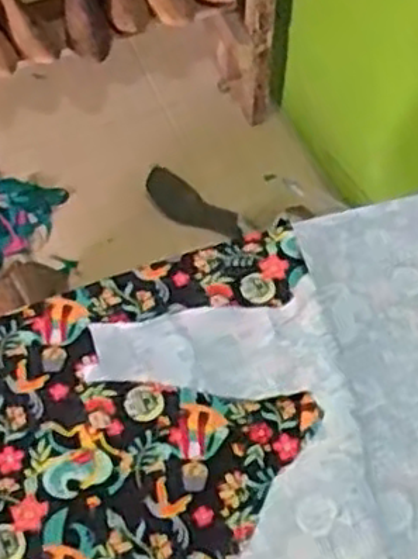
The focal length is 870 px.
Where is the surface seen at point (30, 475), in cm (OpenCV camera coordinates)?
(-12.1, 13.1, 60.4)

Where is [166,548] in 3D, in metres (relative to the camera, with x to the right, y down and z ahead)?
(-0.027, 0.172, 0.580)

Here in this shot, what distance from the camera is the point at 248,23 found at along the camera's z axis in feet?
4.994

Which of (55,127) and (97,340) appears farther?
(55,127)

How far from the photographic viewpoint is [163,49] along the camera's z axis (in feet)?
5.681

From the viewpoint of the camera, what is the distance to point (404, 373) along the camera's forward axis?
2.158ft

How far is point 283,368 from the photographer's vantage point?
646 millimetres

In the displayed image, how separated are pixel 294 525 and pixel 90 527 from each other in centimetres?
13.3

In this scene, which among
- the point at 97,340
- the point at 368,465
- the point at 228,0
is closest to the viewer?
the point at 368,465

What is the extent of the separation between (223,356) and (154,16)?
1008mm

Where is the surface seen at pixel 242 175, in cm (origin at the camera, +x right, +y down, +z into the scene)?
(6.5, -20.2, 168.2)

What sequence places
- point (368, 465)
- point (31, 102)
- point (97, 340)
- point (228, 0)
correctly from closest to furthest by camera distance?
point (368, 465)
point (97, 340)
point (228, 0)
point (31, 102)

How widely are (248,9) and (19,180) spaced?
0.535 meters

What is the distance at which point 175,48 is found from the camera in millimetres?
1729

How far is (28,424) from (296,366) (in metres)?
0.195

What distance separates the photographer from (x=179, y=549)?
22.84 inches

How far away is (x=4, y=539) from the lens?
579 millimetres

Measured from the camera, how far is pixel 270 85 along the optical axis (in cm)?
164.9

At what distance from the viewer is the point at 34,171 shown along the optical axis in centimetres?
167.9

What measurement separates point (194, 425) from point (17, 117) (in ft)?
3.982

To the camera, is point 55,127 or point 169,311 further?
point 55,127

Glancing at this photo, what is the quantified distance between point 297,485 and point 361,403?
0.080 meters
